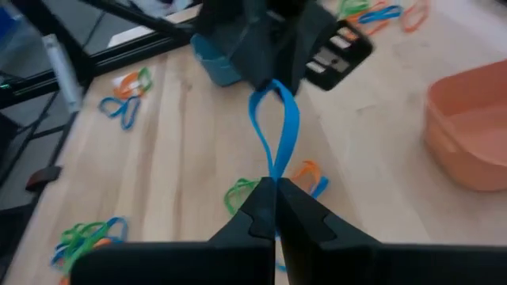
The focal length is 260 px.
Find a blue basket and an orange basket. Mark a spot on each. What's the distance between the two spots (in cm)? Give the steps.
Blue basket: at (223, 74), depth ≈ 39.5 cm
Orange basket: at (472, 161), depth ≈ 19.8 cm
Gap across the image ≈ 24.9 cm
Depth gap = 39.5 - 19.8 = 19.7 cm
Straight-line distance = √(gap across the image² + depth gap²) = √(24.9² + 19.7²) = 31.8 cm
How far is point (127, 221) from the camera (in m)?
0.311
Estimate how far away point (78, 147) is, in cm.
42.7
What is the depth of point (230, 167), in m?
0.318
